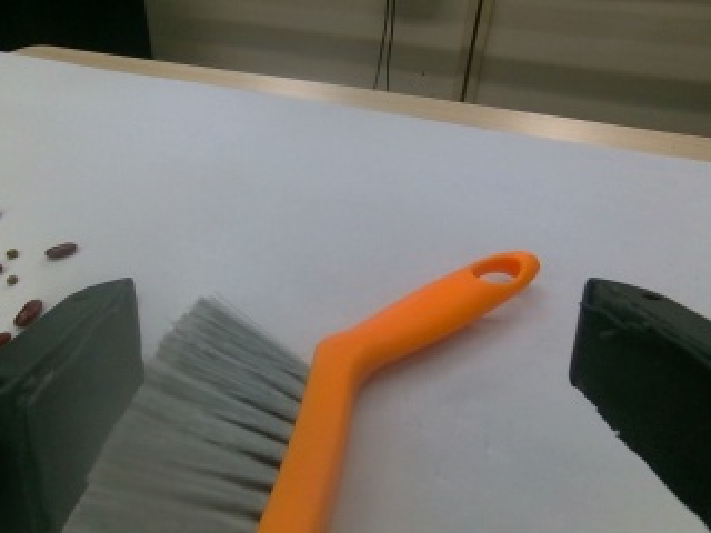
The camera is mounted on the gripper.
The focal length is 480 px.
For this image, determine the depth of the spot at column 709, row 92. Report lengths in cm. 123.3 cm
8 cm — is the spot at column 541, row 509 closer than that to the camera? Return a boolean. false
Which sits further from the lens, the spot at column 336, row 214 or the spot at column 629, row 81? the spot at column 629, row 81
Find the distance between the spot at column 149, row 483 and the camera. Report lengths in cm. 12.9 cm
